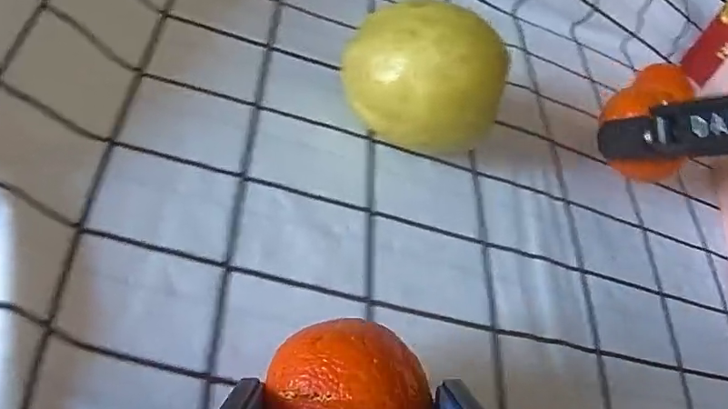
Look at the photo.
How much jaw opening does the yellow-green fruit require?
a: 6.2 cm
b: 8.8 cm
a
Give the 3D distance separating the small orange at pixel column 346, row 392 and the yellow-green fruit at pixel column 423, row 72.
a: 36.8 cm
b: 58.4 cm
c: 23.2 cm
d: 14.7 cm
d
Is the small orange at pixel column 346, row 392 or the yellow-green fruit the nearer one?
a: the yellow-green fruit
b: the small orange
b
